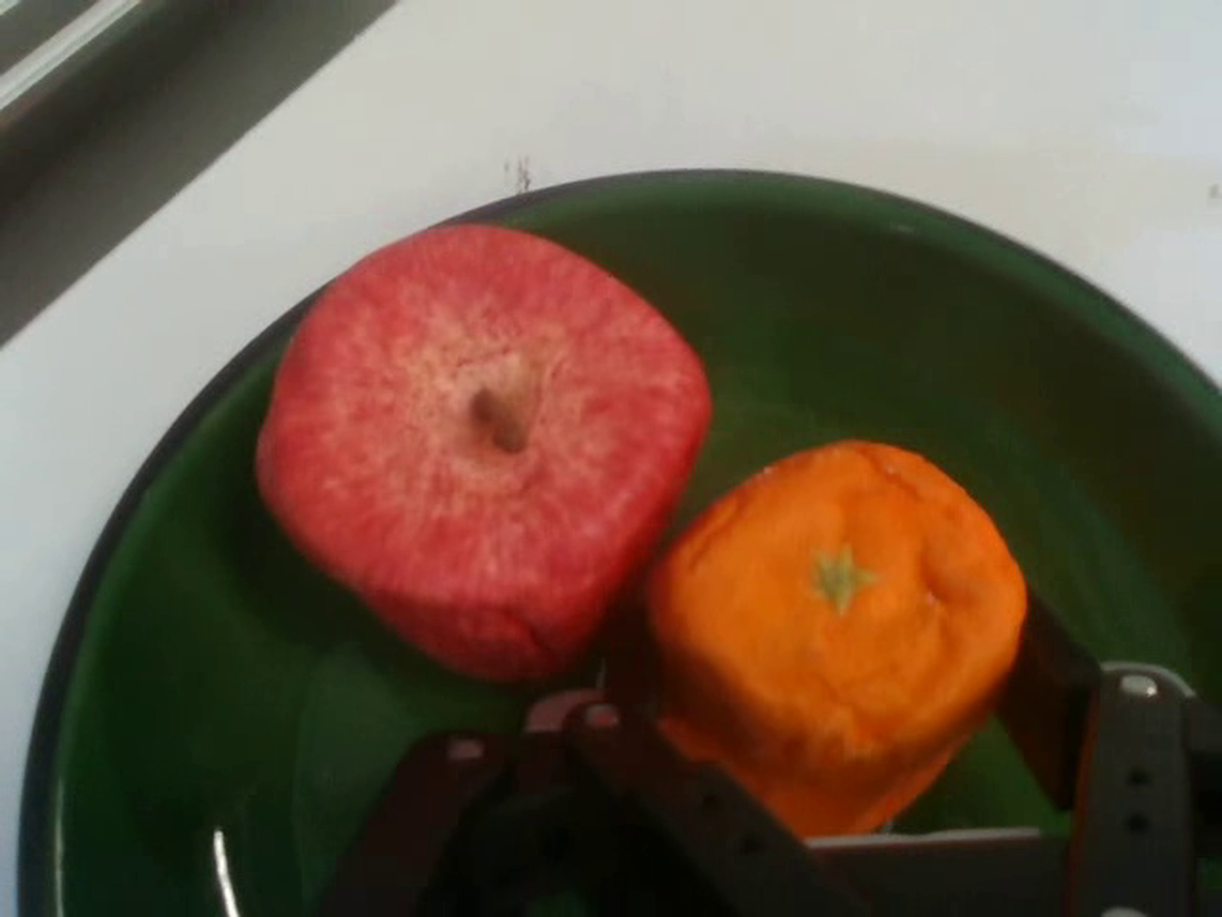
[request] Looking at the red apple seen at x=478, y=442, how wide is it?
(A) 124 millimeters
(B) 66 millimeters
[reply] B
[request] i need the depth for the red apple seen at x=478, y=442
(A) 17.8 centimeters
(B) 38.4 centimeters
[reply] A
